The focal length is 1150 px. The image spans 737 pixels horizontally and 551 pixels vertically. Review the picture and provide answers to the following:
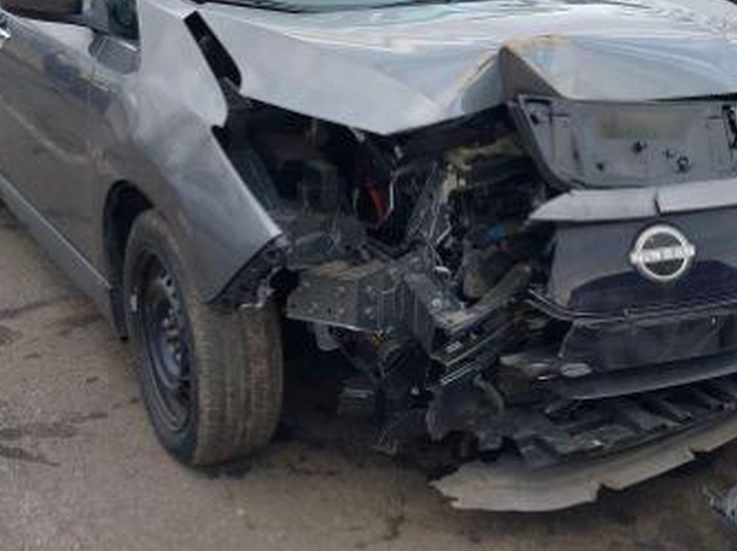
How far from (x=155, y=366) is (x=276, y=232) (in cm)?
91

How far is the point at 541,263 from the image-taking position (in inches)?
107

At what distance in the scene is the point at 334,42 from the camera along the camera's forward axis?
2881 mm

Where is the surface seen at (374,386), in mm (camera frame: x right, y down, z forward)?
(14, 278, 2924)

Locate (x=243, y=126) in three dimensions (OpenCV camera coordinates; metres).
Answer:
(-0.32, -0.38, 2.93)

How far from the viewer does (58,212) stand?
4008 mm

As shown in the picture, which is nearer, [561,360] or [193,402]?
[561,360]

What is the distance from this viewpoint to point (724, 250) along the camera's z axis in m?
2.73

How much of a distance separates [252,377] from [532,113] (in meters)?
1.02

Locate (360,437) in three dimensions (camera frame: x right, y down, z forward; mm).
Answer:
(-23, 483, 3492)

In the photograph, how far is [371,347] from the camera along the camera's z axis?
2902mm

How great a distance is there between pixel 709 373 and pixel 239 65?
4.54 ft

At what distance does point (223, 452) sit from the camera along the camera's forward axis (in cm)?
320

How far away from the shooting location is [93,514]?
10.3ft

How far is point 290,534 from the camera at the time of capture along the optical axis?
3051 millimetres

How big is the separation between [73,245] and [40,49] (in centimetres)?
69

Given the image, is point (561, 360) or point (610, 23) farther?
point (610, 23)

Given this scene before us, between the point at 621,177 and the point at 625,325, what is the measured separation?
1.13 feet

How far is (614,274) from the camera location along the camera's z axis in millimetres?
2651

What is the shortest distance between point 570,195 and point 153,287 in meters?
1.32

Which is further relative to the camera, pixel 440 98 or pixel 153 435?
pixel 153 435
